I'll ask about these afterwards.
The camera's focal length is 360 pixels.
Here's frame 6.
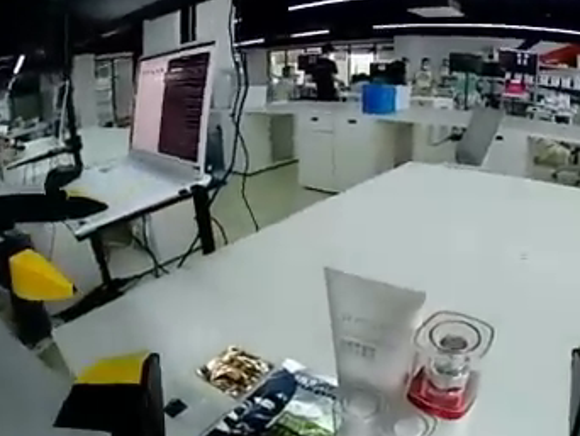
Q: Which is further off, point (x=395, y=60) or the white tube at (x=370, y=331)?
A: Point (x=395, y=60), I'd say.
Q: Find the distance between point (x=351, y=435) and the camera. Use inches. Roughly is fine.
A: The depth is 7 inches.
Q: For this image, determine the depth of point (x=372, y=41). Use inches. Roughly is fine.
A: It's roughly 198 inches from the lens.
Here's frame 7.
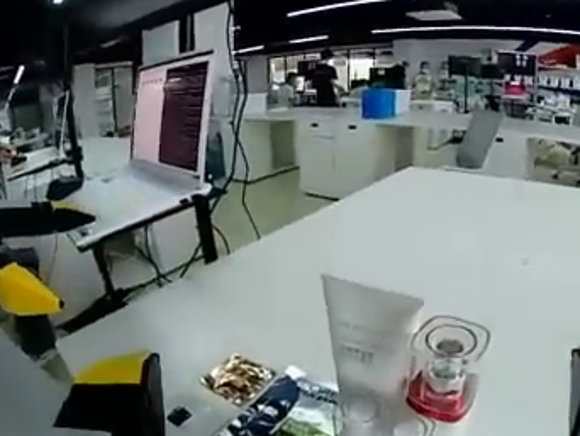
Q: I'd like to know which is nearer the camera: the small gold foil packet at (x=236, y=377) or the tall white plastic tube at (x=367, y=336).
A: The nearer one is the tall white plastic tube.
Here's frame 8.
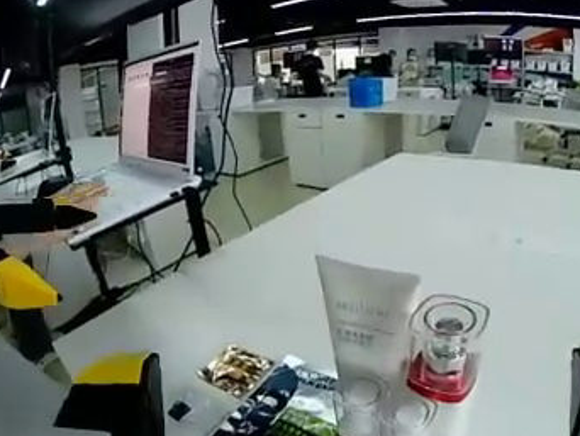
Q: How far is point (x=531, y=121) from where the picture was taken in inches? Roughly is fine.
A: Point (x=531, y=121) sits about 74 inches away.
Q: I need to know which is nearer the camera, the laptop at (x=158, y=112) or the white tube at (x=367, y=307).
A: The white tube is nearer the lens.
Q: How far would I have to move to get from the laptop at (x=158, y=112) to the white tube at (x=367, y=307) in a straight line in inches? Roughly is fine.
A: Around 24 inches.
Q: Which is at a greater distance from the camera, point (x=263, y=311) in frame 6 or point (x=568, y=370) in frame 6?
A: Point (x=263, y=311) in frame 6, it's more distant.
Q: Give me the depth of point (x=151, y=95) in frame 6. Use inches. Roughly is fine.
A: 28 inches or so.
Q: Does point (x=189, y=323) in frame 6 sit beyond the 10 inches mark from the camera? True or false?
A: True.
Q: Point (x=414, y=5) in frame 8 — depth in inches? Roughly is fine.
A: Depth: 179 inches.
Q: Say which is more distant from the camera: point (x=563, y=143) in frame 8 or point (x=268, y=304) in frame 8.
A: The more distant is point (x=563, y=143) in frame 8.
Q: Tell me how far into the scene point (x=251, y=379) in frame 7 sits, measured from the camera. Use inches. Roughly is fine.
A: I'd estimate 14 inches.
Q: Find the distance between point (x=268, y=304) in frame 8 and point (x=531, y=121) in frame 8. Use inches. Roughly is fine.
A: I'd say 88 inches.
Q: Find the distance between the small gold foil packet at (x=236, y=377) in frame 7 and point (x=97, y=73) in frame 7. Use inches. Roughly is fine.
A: Roughly 221 inches in a straight line.
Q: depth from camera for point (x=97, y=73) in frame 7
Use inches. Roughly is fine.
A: Roughly 180 inches.
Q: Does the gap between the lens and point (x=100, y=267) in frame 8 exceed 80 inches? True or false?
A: False.
